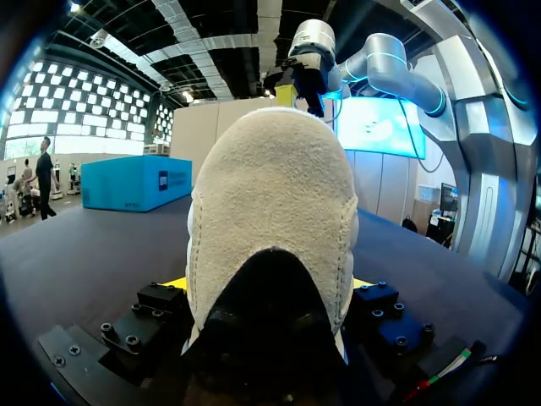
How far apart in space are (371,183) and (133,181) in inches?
100.49

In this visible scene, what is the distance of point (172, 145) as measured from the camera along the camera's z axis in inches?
94.57

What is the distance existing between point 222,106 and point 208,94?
3625mm

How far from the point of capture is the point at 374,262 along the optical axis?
0.198 metres

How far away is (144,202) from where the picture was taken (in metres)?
0.357

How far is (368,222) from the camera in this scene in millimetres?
391

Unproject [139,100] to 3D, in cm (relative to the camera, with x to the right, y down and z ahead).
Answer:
(-434.8, -357.5, 397.4)

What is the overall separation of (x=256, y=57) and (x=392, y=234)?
514.8cm

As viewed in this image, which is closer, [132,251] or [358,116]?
[132,251]

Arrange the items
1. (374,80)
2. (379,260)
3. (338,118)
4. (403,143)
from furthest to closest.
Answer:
(338,118), (403,143), (374,80), (379,260)

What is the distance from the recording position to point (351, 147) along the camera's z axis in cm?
172.9

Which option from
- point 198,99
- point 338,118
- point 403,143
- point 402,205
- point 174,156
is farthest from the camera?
point 198,99

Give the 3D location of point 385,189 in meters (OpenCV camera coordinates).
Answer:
(1.670, -0.259, 2.158)

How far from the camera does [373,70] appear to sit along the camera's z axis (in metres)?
0.297

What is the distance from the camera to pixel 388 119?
1.439 meters

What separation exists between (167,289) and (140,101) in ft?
22.576

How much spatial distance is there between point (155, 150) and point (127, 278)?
4.460 meters

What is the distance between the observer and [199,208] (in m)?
0.058

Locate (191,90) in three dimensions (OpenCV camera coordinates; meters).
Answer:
(-2.494, -3.733, 4.464)

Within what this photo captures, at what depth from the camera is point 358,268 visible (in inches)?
7.34

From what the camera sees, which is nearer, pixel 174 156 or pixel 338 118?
pixel 338 118

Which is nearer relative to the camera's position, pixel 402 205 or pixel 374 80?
pixel 374 80

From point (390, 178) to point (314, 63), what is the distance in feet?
8.326
